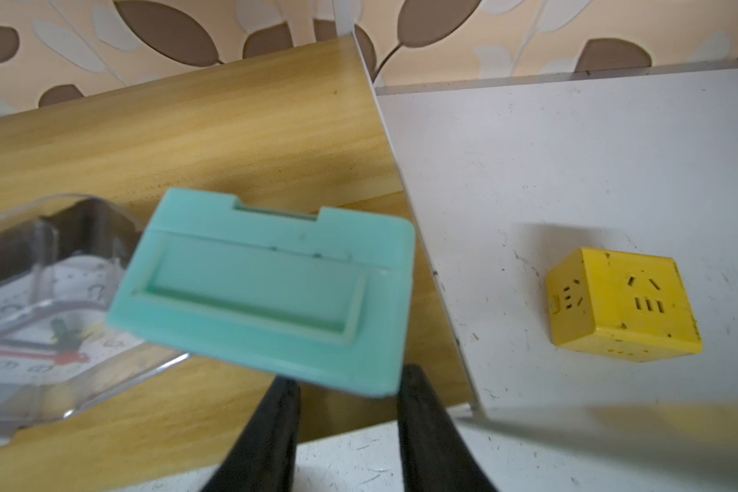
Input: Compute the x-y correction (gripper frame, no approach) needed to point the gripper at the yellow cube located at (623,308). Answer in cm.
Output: Move the gripper 18.3 cm to the right and 5.1 cm down.
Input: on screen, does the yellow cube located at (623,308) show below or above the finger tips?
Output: The yellow cube located at (623,308) appears above the finger tips in the picture.
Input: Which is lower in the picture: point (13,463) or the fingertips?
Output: Point (13,463) is lower in the picture.
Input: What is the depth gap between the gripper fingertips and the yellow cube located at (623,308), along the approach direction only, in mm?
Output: 91 mm.
